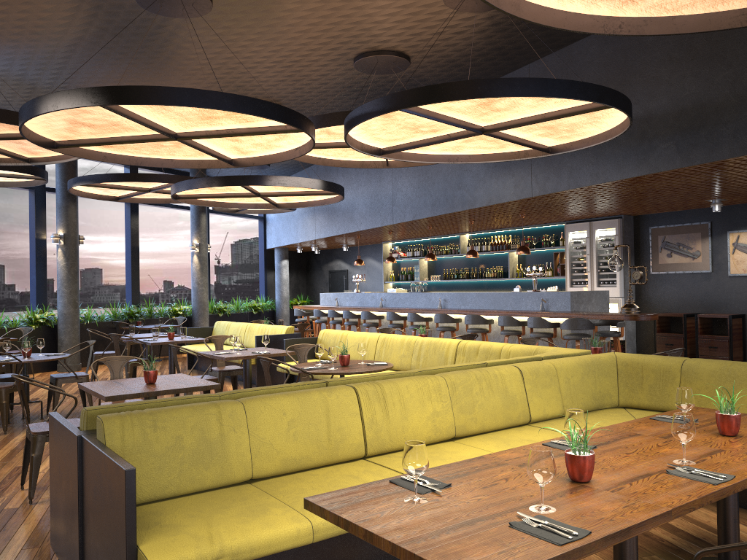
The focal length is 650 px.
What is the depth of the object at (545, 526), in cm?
201.6
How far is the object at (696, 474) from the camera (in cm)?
255.0
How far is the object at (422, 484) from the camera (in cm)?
246.9
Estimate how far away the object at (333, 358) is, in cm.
609.5
